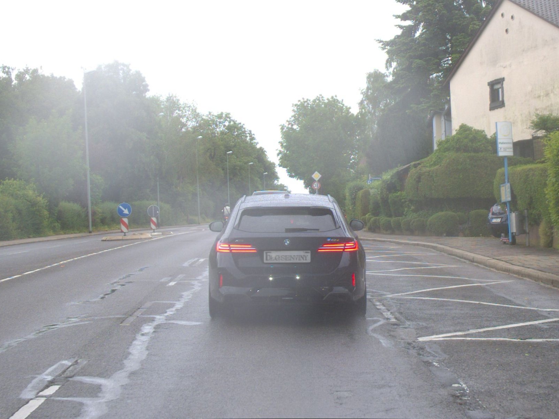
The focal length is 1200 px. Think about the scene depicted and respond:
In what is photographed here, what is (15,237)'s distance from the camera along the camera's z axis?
5824 cm

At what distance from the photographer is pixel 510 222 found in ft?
119

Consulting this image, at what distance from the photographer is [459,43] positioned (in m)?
62.1

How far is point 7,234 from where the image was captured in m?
57.2

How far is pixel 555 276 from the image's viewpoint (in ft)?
66.3

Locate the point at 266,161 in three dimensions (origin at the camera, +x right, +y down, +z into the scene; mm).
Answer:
(-139, -531, 13212)

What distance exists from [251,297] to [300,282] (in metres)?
0.57

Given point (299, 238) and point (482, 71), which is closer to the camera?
point (299, 238)

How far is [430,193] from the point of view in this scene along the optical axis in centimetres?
4327

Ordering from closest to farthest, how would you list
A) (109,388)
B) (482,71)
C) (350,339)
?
(109,388) → (350,339) → (482,71)

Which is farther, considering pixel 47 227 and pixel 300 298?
pixel 47 227

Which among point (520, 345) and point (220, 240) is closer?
point (520, 345)

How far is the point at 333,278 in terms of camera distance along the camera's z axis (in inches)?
519

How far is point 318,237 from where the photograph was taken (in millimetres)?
13203

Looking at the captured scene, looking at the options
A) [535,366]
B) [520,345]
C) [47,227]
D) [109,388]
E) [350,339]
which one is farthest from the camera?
[47,227]

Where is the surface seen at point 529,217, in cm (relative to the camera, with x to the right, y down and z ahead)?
(634, 20, 3026)

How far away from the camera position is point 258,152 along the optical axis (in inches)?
520

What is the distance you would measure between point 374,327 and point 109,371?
386 centimetres

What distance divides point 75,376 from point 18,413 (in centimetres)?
173

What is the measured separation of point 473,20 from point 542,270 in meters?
40.2

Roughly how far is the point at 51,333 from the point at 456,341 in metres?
4.58

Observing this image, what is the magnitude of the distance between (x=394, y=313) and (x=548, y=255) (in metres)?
12.5

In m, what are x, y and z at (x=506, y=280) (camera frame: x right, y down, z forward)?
(3.95, 1.23, 20.75)
